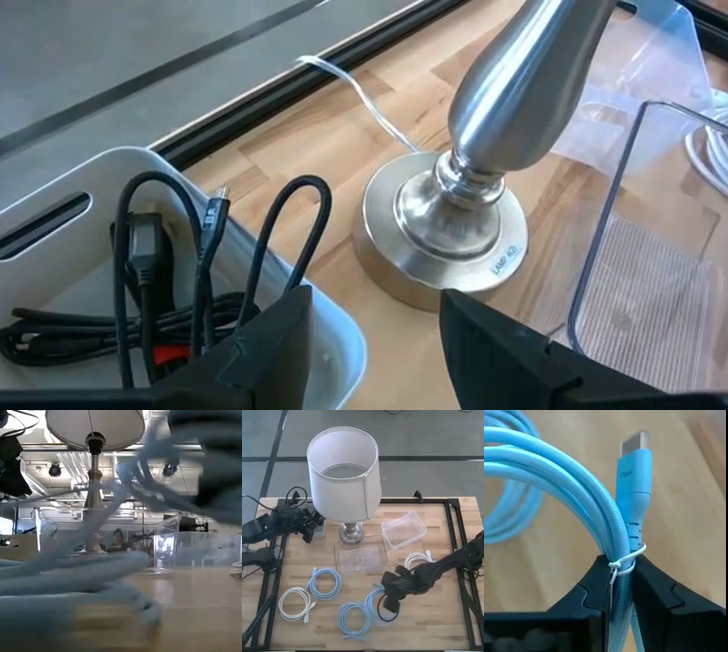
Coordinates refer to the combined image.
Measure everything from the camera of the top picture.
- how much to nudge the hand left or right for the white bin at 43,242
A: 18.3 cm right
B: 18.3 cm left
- B: 18.3 cm left
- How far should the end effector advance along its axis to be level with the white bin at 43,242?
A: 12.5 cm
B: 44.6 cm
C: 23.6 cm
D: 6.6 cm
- A: 12.5 cm
